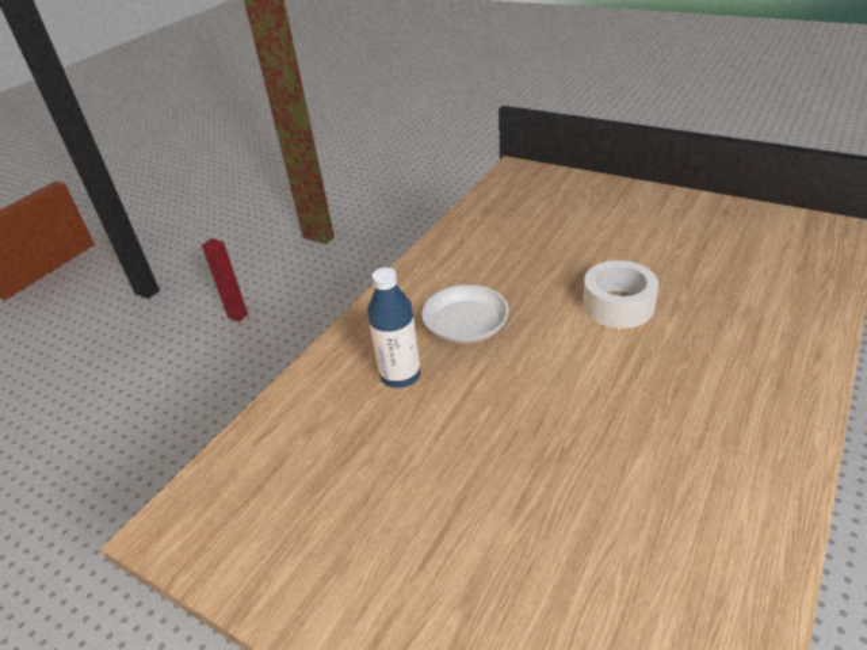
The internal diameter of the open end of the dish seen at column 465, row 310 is 125 millimetres.
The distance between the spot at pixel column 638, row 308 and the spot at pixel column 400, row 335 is 360 millimetres.
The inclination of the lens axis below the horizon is 40°.
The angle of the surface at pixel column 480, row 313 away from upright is 90°.
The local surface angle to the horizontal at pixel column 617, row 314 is 90°.
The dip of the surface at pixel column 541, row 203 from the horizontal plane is 0°.
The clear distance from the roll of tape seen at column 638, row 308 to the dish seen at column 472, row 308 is 119 millimetres.
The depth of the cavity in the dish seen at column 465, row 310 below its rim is 20 millimetres.
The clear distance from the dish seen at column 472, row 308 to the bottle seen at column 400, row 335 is 46 millimetres.
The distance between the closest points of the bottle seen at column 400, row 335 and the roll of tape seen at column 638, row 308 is 275 millimetres.
